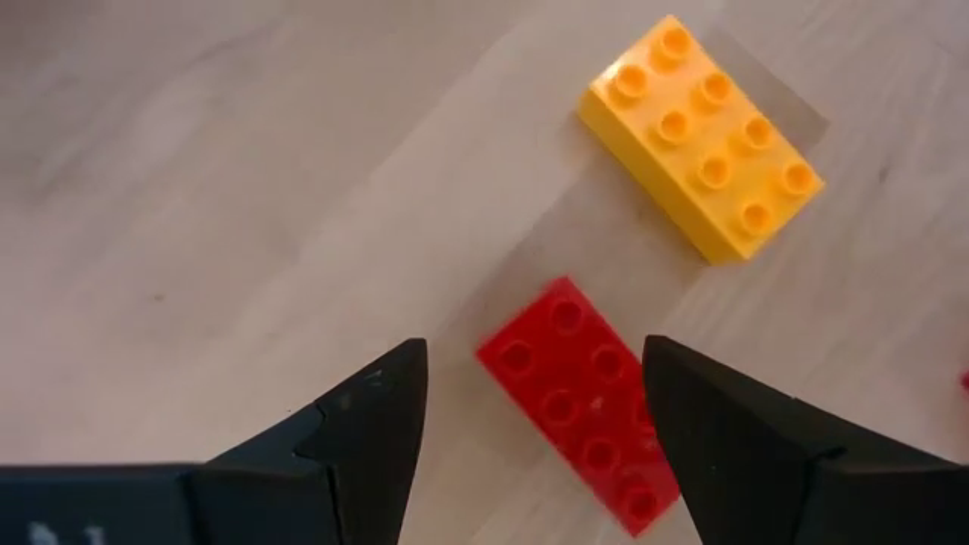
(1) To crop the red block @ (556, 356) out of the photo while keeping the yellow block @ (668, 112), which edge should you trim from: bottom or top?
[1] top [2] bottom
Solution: 2
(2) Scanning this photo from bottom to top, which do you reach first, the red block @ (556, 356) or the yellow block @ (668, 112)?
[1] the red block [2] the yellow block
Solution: 1
